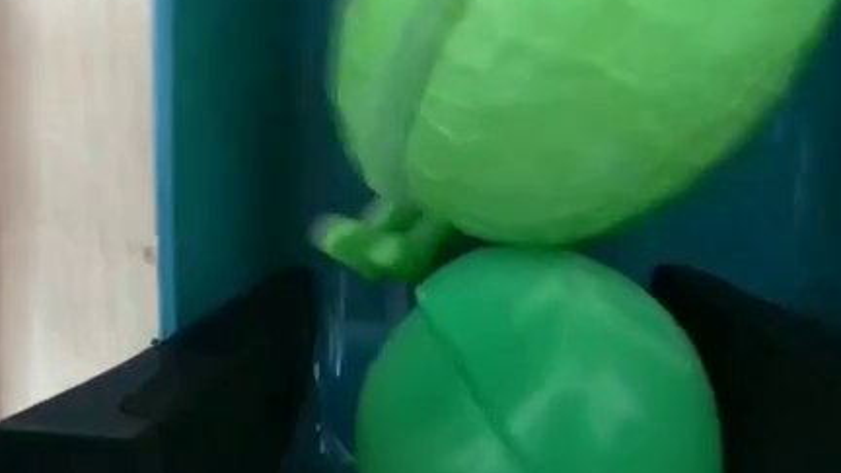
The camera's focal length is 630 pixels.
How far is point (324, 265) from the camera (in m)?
0.11
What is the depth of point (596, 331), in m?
0.07
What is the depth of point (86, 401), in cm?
6.1
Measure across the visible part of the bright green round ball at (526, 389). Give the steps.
Physical size ≈ 4.0 cm
Endpoints: (363, 389), (711, 389)
Apparent size = 711 - 363 = 348 px
